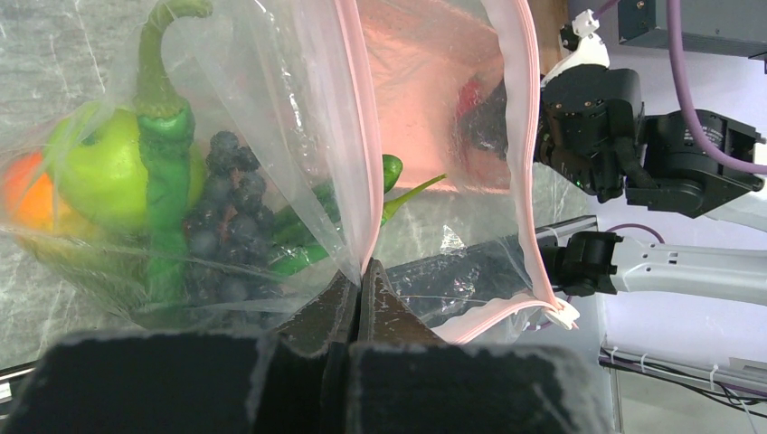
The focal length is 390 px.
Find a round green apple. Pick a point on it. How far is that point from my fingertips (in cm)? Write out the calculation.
Where the fingertips would meet: pixel (366, 265), depth ≈ 14.9 cm
Round green apple: pixel (97, 171), depth ≈ 23.1 cm
Ahead = object depth - fingertip depth = 23.1 - 14.9 = 8.2 cm
Right of the fingertips ≈ -16.5 cm
Down from the fingertips ≈ -4.6 cm
Straight-line distance = sqrt(ahead^2 + right^2 + down^2) = sqrt(8.2^2 + (-16.5)^2 + (-4.6)^2) = 19.0 cm
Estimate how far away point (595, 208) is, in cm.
83.5
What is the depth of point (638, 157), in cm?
33.7
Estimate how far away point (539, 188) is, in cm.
69.7
